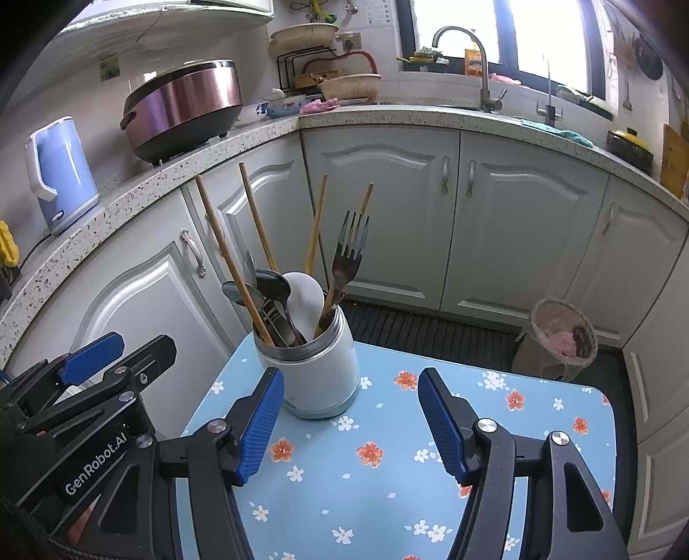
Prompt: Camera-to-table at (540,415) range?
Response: 25.0 centimetres

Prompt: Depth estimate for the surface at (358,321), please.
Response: 106.6 centimetres

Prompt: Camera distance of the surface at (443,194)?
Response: 66.5 centimetres

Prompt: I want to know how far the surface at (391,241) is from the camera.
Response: 84.7 centimetres

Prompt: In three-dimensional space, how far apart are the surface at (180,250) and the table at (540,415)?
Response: 62.6 centimetres

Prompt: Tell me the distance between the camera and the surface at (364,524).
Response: 20.0 centimetres

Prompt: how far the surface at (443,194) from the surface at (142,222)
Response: 71.6 centimetres

